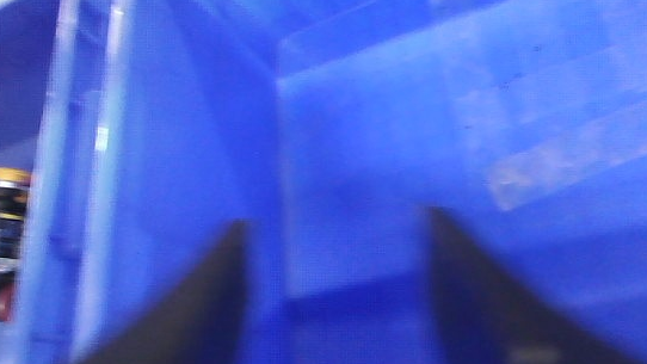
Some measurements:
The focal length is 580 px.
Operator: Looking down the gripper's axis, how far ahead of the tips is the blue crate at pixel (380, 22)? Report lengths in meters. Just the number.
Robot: 0.34
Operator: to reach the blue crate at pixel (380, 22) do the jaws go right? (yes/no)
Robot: yes
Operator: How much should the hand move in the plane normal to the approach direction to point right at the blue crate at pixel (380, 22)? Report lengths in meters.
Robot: right 0.04, down 0.03
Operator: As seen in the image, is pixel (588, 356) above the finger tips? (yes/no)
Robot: no
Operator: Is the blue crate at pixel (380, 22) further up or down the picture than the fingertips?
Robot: up
